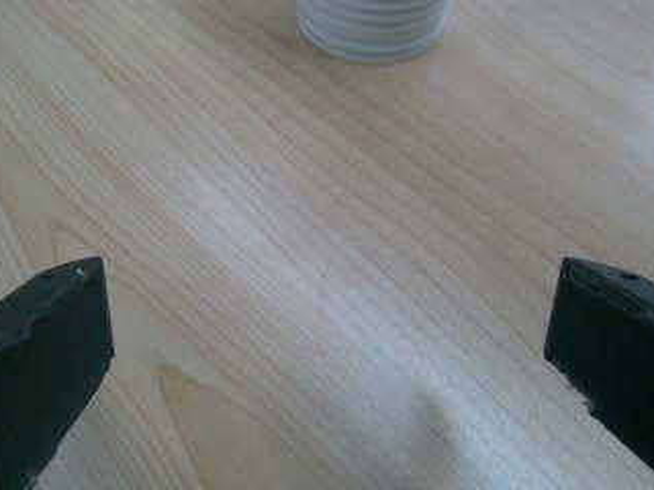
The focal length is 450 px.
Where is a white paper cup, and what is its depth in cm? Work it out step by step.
Position in the image: (370, 31)
Edges: (303, 31), (440, 31)
Apparent span = 440 − 303 = 137 px
Real span ≈ 6.3 cm
Distance from the camera = focal length × real span / apparent span = 450 × 6.3 / 137 = 20.7 cm
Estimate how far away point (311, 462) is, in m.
0.124
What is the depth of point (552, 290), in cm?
14.7
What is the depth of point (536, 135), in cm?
18.2
